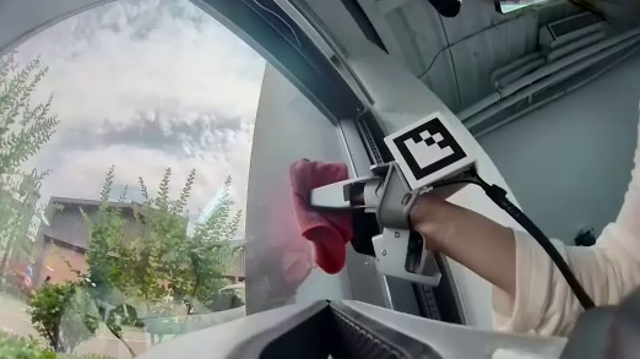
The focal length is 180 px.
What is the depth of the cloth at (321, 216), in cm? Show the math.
Actual span ≈ 6.6 cm
Endpoints: (295, 218), (349, 214)
Span in pixels = √((349 − 295)² + (218 − 214)²) = 54 px
Depth = focal length × actual span / span in pixels = 180 × 6.6 / 54 = 22.0 cm
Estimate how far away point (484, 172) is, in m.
0.378
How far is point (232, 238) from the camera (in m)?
2.086
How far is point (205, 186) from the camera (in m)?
2.047
